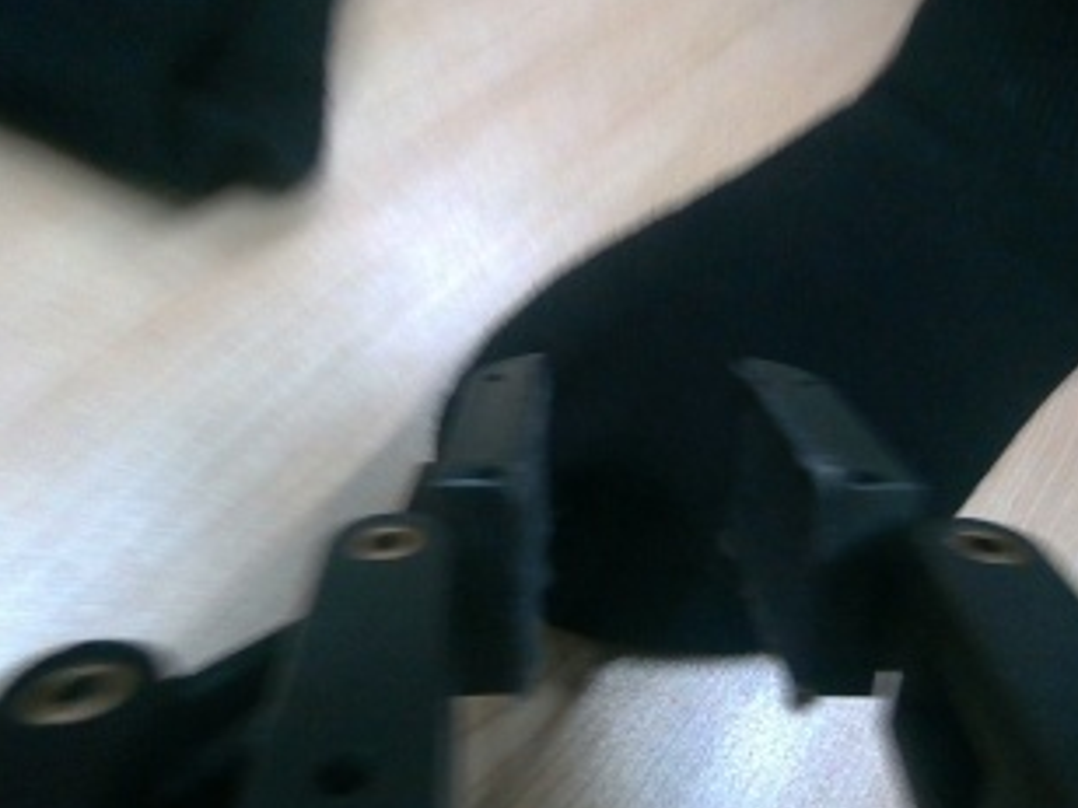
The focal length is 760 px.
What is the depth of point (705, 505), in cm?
11.8
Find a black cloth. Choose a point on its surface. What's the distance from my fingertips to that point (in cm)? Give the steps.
Where the fingertips would meet: pixel (635, 449), depth ≈ 11.4 cm
Black cloth: pixel (922, 257), depth ≈ 16.9 cm
Ahead = object depth − fingertip depth = 16.9 − 11.4 = 5.5 cm
Right of the fingertips ≈ 6.9 cm
Down from the fingertips ≈ -3.9 cm
Total distance = √(ahead² + right² + down²) = √(5.5² + 6.9² + (-3.9)²) = 9.6 cm
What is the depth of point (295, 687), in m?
0.05
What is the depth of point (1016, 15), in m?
0.22
